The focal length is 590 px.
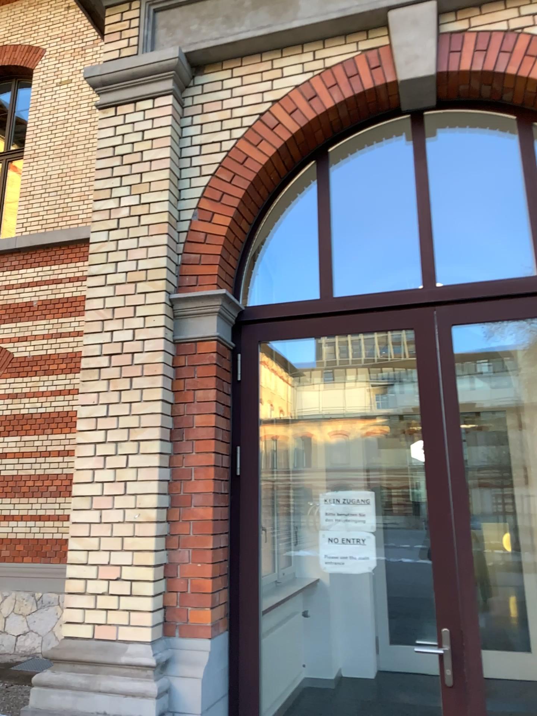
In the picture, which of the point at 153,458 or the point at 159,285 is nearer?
the point at 153,458

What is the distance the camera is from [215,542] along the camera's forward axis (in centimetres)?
314

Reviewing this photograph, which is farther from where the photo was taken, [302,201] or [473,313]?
[302,201]

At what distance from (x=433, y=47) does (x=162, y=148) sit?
1.67m

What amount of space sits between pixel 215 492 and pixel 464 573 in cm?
132

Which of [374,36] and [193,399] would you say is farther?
[374,36]

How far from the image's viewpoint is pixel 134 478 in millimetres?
3100

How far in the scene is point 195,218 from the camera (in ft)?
11.6

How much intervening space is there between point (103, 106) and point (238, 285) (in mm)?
1448

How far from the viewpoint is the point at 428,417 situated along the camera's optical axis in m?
3.10

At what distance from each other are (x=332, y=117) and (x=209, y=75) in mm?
860

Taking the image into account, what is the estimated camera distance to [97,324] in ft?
11.1

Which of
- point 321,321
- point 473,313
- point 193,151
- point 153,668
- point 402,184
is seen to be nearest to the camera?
point 153,668

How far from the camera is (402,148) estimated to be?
4152mm

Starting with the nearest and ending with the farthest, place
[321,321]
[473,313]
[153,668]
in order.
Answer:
1. [153,668]
2. [473,313]
3. [321,321]

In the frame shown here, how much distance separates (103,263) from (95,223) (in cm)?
28

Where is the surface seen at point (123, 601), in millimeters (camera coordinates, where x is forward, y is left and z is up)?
(2951, 720, -1253)

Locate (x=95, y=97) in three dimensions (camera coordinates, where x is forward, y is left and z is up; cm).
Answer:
(381, 111, 162)

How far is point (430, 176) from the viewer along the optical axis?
436cm

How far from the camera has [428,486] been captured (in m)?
3.07

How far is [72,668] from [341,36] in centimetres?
377

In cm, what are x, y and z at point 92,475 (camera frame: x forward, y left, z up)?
(317, 94, -67)

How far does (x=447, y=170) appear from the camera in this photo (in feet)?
14.1
